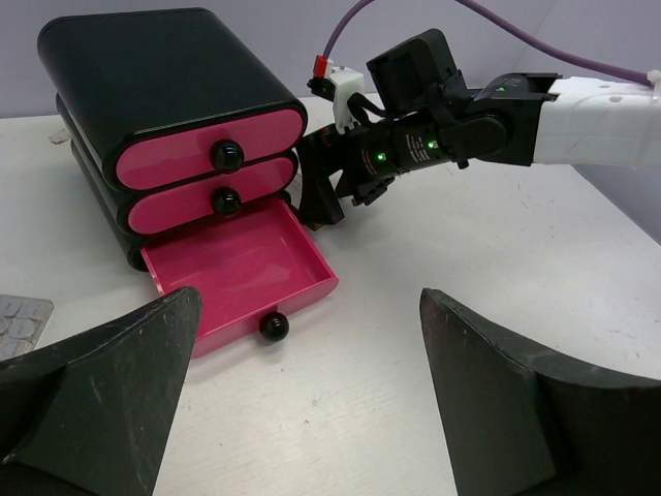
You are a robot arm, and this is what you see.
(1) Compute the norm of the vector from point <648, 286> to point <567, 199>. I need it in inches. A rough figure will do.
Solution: About 7 inches
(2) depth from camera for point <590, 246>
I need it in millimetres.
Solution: About 629 millimetres
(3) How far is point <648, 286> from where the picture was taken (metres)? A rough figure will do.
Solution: About 0.60 metres
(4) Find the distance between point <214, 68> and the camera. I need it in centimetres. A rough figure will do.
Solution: About 39 centimetres
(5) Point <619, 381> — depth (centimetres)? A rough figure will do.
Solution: About 6 centimetres
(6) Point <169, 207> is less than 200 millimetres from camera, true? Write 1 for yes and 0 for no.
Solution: 0
